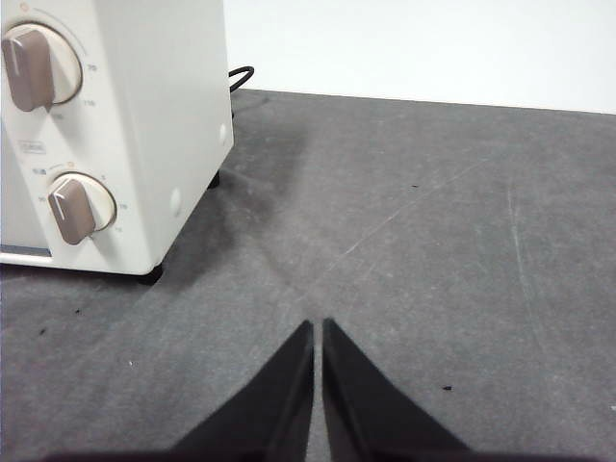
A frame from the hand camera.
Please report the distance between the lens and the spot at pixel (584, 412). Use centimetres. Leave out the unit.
24
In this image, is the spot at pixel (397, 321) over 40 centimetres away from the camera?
no
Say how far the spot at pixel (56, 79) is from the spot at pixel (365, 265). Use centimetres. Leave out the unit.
23
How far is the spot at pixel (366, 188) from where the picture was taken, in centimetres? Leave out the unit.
44
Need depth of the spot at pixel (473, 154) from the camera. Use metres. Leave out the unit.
0.52
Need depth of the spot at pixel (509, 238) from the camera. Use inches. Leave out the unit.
15
